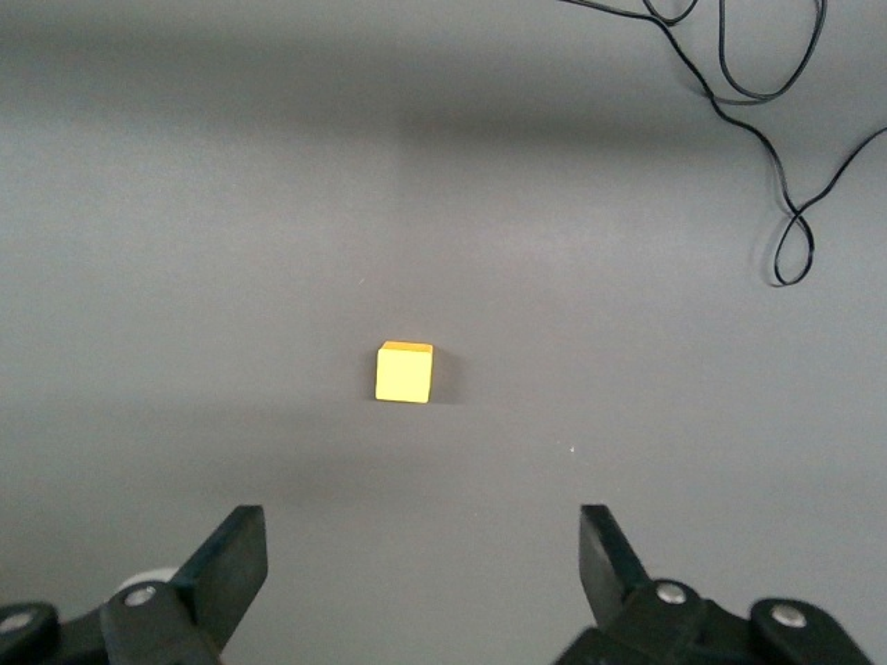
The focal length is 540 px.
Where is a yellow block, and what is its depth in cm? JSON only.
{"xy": [405, 360], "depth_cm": 51.7}
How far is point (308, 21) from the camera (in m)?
0.526
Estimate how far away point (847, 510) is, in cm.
58.7
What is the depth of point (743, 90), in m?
0.532
